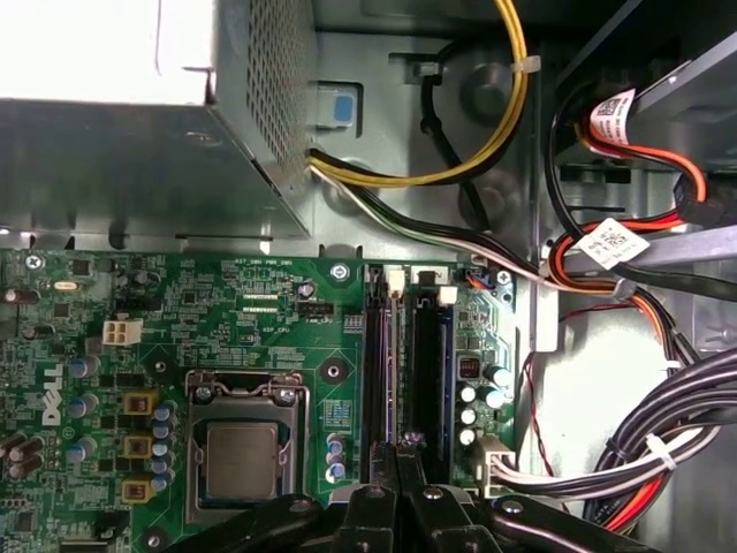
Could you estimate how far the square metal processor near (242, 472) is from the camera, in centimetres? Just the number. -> 19.2
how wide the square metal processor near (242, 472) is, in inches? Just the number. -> 1.2
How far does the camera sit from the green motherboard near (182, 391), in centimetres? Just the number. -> 19.7
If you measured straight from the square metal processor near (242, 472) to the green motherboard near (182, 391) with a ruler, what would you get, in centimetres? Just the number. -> 4.3
